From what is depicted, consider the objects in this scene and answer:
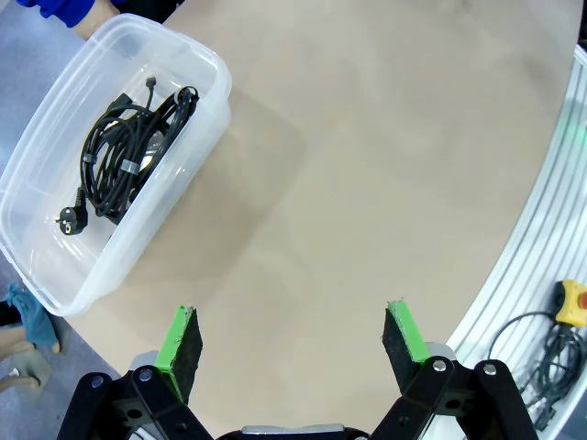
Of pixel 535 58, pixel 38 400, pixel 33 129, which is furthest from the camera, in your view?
pixel 38 400

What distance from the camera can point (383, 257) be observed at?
38.9 cm

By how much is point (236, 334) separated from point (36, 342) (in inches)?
57.82

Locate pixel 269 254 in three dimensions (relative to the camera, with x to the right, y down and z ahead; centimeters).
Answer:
(-2.7, 3.4, 39.6)

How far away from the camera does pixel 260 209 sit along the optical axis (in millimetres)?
400

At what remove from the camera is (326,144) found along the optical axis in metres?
0.40

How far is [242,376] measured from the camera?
0.39 m

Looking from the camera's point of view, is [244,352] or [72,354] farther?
[72,354]

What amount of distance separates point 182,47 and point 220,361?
1.224 feet

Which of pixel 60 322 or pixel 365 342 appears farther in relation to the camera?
pixel 60 322

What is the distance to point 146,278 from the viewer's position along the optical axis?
1.319 feet

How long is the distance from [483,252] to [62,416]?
6.612 feet

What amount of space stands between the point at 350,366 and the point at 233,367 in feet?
0.48

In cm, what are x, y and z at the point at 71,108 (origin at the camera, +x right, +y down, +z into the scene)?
(-28.6, -15.3, 34.8)

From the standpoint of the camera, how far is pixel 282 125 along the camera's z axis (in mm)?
405

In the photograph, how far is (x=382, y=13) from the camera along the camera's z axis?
0.41m

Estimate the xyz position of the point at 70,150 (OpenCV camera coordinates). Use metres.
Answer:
(-0.311, -0.105, 0.386)

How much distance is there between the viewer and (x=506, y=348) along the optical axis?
504 mm

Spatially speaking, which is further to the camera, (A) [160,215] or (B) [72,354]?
(B) [72,354]

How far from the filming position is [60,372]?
1298mm

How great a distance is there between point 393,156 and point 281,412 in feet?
1.17

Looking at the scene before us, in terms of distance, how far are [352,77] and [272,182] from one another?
17.7 centimetres

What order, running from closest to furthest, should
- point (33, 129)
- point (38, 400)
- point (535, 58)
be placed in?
point (33, 129), point (535, 58), point (38, 400)
